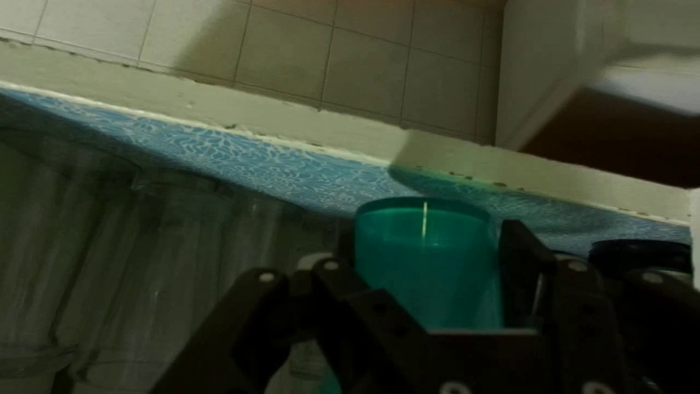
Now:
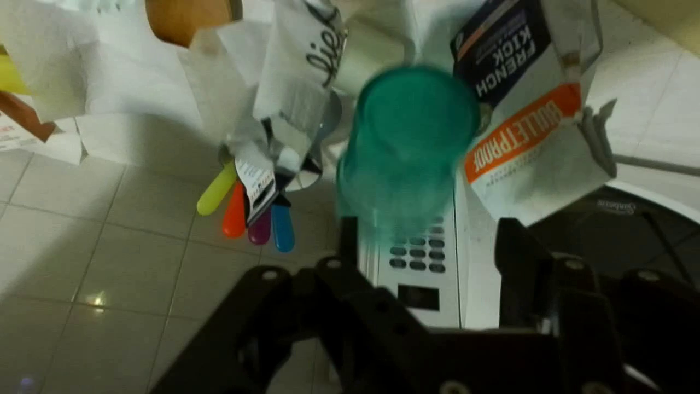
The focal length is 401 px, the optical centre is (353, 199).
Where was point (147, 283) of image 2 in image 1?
[300, 80]
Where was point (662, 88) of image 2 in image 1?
out of view
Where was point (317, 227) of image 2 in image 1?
[472, 27]
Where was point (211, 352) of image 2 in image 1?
on the gripper
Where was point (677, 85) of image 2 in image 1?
out of view
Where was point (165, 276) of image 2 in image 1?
[316, 74]
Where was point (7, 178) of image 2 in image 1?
out of view
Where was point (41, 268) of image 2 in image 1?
[203, 59]
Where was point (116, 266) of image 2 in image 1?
[269, 61]
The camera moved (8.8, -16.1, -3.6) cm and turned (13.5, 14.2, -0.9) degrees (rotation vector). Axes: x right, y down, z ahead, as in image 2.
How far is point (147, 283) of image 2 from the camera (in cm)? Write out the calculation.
Same point in image 1: (300, 80)
Lens distortion: small
Corrected for the turn = (300, 80) rotated by (-13.5, -14.2, 0.9) degrees = (199, 172)
Shift in y = 172 - 283 = -111 px
Pixels from centre = 172 - 199 = -27 px
Depth = (focal length · move down - pixels from centre · move ahead) / shift = (401 · (-16.1) - (-27) · (-3.6)) / (-111) = (-6456.1 - 97.2) / (-111) = -6553.3 / (-111) = 59.0 cm
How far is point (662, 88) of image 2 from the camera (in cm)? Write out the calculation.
Same point in image 1: out of view, so can't triangulate
Depth ≈ 42.0 cm
